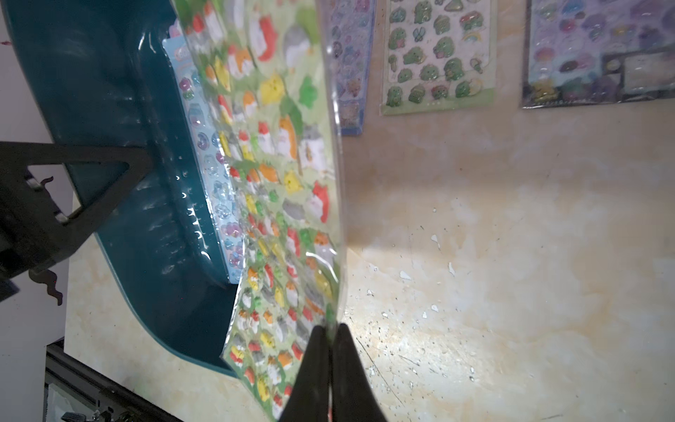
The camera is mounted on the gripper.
please estimate depth for pixel column 81, row 19
=> approximately 5.7 inches
depth of the storage box at column 109, row 91
=> approximately 6.3 inches
How far away from the viewer does pixel column 449, row 403 sit?
=> approximately 8.2 inches
Please compare pixel column 207, row 148 and pixel column 406, row 399 and say which is nearer to the camera.
=> pixel column 207, row 148
Let me check the distance from pixel column 364, row 100 to the storage box at column 109, row 91.
=> approximately 8.2 inches
